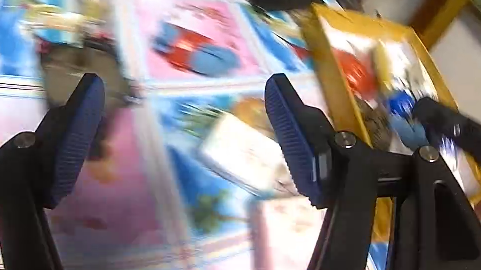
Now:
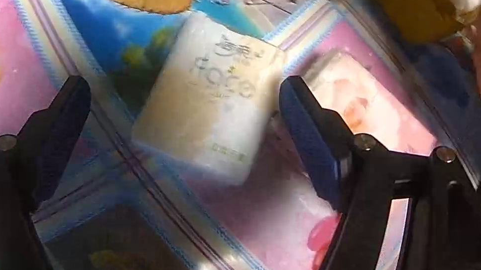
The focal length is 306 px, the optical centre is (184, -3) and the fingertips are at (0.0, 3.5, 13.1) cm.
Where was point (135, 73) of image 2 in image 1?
[203, 210]
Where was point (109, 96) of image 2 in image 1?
[186, 218]
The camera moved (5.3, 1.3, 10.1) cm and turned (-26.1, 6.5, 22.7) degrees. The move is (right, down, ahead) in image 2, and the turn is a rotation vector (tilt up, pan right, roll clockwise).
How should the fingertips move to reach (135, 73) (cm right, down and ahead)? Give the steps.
Match in image 1: (203, 210)
Lens distortion: too large to triangulate
Estimated depth ≈ 13.7 cm
Right of the camera = (x − centre x) × depth ÷ focal length = (135 − 184) × 13.7 ÷ 306 = -2.2 cm
Down from the camera = (y − centre y) × depth ÷ focal length = (73 − (-3)) × 13.7 ÷ 306 = 3.4 cm
From the fingertips = (right, down, depth) − fingertips = (-2.2, 3.4, 13.7) − (0.0, 3.5, 13.1) = (-2.2, -0.1, 0.6) cm
Is that point where the fingertips would close? maybe
